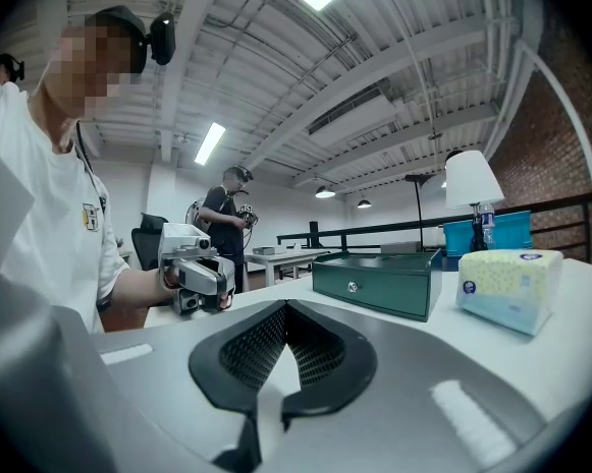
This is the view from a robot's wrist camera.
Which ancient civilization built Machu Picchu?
The Inca
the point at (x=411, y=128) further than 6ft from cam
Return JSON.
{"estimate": true}
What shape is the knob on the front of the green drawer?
Round
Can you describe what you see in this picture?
Past my black gripper jaws is a white table with a green drawer box, a pack of tissues and a lamp, while a person in a white T-shirt holds a gripper device on the left and another person stands further back in the room.
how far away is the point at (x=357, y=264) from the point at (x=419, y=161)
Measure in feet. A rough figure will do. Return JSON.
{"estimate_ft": 17}
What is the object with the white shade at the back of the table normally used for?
It is a lamp, normally used to give light.
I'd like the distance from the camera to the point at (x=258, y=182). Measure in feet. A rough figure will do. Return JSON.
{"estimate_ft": 13}
